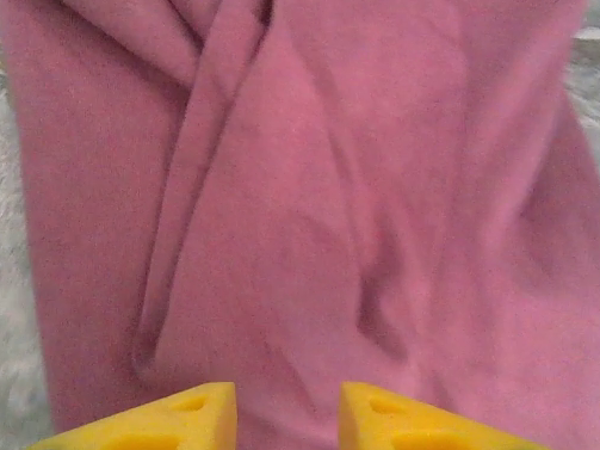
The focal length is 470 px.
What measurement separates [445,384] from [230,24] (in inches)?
5.42

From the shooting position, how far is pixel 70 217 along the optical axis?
0.425 feet

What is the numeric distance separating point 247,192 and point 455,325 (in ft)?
0.263

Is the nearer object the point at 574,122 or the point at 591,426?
the point at 591,426

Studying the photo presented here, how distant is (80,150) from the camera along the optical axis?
5.32 inches

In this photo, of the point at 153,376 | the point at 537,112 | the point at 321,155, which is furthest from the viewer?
the point at 537,112

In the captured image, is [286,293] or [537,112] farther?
[537,112]

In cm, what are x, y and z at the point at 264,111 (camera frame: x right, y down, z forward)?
(-1.2, -3.7, 15.3)

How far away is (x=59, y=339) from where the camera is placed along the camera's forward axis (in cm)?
12.1

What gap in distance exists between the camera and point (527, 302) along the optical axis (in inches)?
6.53

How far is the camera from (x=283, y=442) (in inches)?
5.26

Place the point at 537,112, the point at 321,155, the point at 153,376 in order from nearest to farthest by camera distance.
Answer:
1. the point at 153,376
2. the point at 321,155
3. the point at 537,112

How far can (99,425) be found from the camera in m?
0.070

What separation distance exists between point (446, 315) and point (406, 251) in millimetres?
25

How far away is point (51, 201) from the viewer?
129 mm

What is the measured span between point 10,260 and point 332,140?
0.104 m

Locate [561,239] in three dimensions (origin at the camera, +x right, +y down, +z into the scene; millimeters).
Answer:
(100, 6, 183)

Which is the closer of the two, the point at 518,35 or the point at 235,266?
the point at 235,266

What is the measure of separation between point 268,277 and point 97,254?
50 mm

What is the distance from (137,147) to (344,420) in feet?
0.328

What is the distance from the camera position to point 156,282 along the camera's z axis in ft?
0.432

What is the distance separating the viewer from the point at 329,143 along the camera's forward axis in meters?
0.159

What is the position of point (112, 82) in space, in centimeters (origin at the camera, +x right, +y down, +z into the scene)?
(-5.9, -4.4, 14.4)
